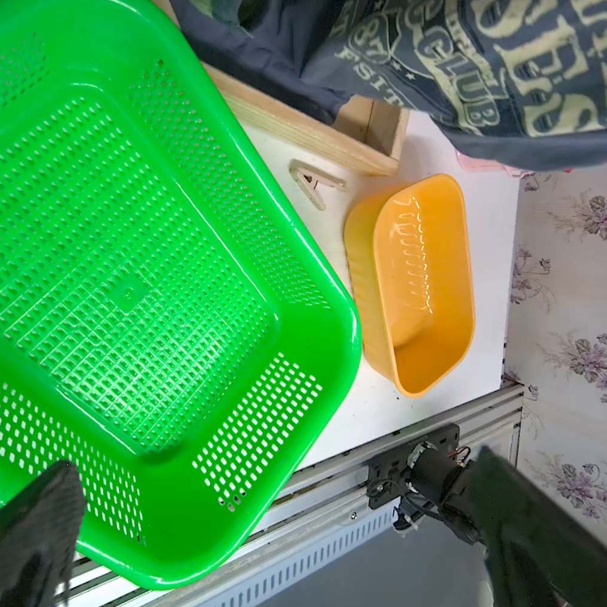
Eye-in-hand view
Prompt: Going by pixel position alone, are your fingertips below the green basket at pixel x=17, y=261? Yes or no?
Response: Yes

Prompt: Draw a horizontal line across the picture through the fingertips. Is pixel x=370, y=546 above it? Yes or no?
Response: No

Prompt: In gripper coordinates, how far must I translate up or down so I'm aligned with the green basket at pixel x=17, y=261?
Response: 5.9 cm down

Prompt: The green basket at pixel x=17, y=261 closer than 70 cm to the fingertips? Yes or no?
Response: Yes

